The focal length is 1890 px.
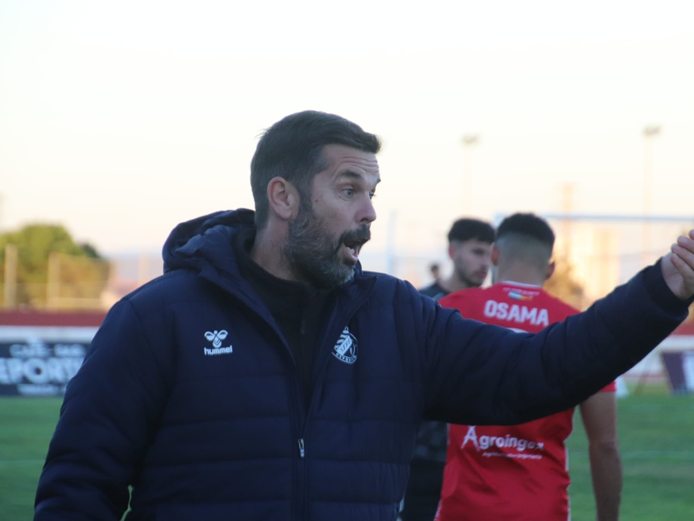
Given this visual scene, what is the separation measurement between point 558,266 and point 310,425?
41.8m

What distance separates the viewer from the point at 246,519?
4533 millimetres

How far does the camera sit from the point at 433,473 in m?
9.99

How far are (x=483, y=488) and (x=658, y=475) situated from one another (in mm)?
13754

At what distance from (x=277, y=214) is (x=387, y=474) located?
84cm

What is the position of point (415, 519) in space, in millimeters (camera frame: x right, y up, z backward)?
(366, -1390, -10175)

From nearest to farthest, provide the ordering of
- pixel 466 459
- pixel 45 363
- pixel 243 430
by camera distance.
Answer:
1. pixel 243 430
2. pixel 466 459
3. pixel 45 363

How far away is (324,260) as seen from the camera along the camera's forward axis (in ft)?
16.8

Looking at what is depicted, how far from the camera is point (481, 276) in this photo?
12492 mm

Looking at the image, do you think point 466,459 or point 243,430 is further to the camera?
point 466,459

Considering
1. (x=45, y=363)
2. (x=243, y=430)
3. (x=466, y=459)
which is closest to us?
(x=243, y=430)

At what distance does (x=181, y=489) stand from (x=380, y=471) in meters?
0.57

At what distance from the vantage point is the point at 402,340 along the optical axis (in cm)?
524

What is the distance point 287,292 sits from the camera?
5.17 m

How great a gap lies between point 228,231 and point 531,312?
2811 millimetres

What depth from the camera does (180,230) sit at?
555 cm

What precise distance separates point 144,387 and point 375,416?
2.13ft

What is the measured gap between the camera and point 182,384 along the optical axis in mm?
4708

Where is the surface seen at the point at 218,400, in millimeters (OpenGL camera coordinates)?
(-318, -345, -4681)

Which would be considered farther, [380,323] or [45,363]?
[45,363]

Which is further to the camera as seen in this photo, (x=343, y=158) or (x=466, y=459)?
(x=466, y=459)

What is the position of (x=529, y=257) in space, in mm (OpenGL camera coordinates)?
(798, 15, -8288)

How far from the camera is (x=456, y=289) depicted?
12.7 meters
